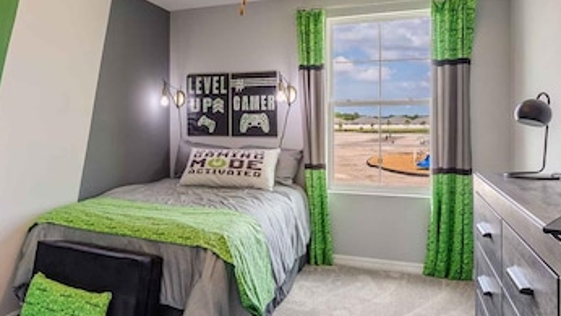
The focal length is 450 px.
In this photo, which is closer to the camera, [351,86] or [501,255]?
[501,255]

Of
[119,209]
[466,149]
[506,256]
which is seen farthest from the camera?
[466,149]

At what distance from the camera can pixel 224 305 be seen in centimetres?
230

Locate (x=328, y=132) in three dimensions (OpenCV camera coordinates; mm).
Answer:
(396, -242, 4096)

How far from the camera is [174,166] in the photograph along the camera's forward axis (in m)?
4.35

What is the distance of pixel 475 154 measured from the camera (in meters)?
3.80

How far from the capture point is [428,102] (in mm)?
3944

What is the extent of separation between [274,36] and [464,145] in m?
1.80

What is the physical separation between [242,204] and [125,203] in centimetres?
80

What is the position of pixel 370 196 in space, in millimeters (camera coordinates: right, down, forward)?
(734, 321, 4029)

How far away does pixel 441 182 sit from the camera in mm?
3775

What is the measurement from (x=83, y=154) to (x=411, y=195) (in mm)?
2691

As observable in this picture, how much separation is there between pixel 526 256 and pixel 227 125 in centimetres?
307

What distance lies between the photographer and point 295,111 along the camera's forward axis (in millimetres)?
4109

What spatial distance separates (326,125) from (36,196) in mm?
2452

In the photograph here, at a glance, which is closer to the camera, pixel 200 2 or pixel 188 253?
pixel 188 253

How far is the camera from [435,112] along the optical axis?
149 inches

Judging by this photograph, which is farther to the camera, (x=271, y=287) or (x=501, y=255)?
(x=271, y=287)

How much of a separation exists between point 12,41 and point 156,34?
1.73 meters

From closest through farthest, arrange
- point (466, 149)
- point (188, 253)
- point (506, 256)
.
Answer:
point (506, 256), point (188, 253), point (466, 149)

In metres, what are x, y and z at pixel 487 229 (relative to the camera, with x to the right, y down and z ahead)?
(0.86, 0.29, 2.10)

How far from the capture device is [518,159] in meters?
3.50

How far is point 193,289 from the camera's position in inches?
88.9
